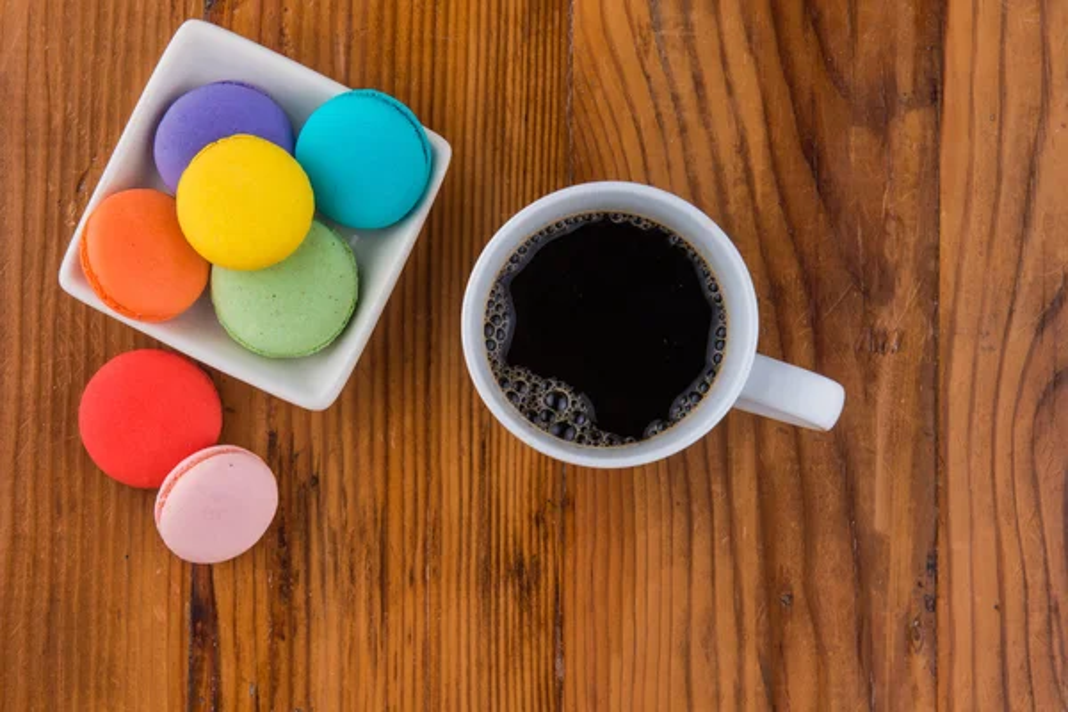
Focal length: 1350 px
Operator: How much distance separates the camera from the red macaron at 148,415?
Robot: around 0.444 meters
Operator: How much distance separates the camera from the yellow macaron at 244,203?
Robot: around 0.408 meters
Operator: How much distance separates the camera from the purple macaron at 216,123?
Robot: around 0.421 meters
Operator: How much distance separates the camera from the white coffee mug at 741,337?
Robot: around 0.400 meters
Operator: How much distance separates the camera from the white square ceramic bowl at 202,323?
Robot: around 0.435 meters
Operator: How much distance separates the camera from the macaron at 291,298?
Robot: around 0.422 meters
